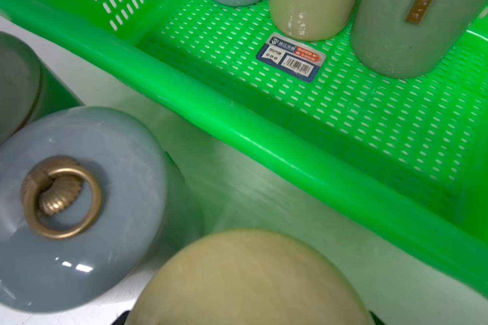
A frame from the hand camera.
**Question:** What's the physical length of the sticker at (283, 53)? Answer in a sentence.
**Answer:** Judging from the image, the sticker at (283, 53) is about 54 mm long.

**Question:** Is the green basket at (458, 159) nearer the camera than the sticker at (283, 53), or is it the reverse? Answer in a sentence.
**Answer:** The nearer to the camera, of the green basket at (458, 159) and the sticker at (283, 53), is the green basket.

